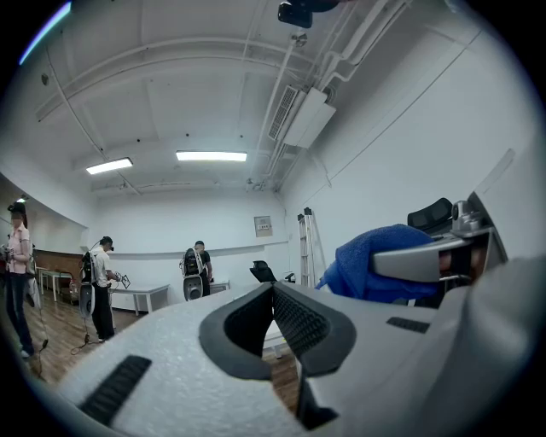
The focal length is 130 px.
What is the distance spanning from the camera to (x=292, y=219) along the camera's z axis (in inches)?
133.80

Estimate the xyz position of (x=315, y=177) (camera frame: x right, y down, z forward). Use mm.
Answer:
(856, -808, 2465)

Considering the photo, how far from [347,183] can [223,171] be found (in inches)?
111.05

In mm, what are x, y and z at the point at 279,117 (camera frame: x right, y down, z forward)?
(102, -1561, 1696)

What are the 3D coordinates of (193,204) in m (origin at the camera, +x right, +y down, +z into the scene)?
(-2.098, -0.357, 3.074)

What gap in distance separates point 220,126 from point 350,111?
2277 millimetres

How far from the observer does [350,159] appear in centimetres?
167.8

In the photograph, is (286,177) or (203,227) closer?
(203,227)

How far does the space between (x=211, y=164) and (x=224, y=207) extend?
1172 mm

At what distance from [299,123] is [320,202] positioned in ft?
4.725

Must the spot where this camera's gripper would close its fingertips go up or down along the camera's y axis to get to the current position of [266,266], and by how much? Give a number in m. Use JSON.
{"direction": "down", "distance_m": 0.804}

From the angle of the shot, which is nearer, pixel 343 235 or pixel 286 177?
pixel 343 235

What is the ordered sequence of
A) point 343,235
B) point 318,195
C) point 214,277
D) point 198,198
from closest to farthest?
point 343,235 → point 318,195 → point 214,277 → point 198,198

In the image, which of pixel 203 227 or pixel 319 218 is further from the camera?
pixel 203 227

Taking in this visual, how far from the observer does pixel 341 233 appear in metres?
1.931

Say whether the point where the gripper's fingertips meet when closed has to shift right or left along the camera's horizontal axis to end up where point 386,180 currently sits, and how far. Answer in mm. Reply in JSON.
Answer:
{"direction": "right", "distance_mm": 1361}

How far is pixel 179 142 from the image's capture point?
205.9cm

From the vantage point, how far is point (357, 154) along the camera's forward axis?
1540 millimetres

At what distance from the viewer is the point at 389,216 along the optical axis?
122.2 centimetres

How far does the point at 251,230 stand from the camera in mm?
3377

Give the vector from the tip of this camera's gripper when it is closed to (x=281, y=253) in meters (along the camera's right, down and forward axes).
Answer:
(0.243, 0.939, 3.343)

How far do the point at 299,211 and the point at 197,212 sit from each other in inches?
102.28

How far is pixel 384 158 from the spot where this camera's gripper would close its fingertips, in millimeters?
1912

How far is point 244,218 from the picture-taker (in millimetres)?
3425

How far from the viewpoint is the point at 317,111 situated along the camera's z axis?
5.013 feet

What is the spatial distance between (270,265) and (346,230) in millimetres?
2158

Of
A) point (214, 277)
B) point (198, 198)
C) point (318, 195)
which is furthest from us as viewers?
point (198, 198)
